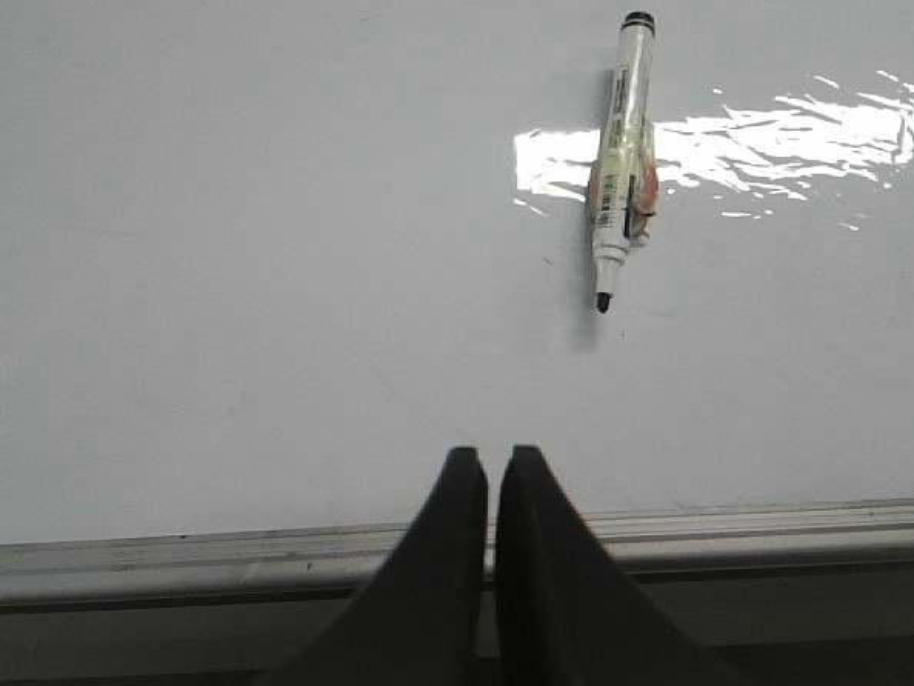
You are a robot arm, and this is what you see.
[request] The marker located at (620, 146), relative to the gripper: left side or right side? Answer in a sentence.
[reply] Horizontally, the marker located at (620, 146) is offset from the gripper to the right.
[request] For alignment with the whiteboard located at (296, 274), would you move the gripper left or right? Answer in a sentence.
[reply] The lateral correction needed for the whiteboard located at (296, 274) is to the left.
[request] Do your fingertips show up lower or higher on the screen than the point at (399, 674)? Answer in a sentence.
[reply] In the photo, the fingertips appear higher than the point at (399, 674).
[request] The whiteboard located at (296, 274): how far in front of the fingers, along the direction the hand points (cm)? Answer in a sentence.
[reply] The fingertips would come level with the whiteboard located at (296, 274) after a forward move of 20.0 centimeters.
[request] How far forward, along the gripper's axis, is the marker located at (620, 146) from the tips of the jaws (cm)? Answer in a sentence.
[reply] Ignoring sideways offset, the marker located at (620, 146) is ahead of the fingertips along the tool axis by 20.7 centimeters.
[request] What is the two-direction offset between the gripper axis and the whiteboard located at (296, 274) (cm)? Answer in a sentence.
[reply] The alignment correction needed for the whiteboard located at (296, 274) in the gripper's frame is 7.9 centimeters left and 3.4 centimeters down.
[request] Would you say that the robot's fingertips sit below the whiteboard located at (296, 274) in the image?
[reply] Yes.
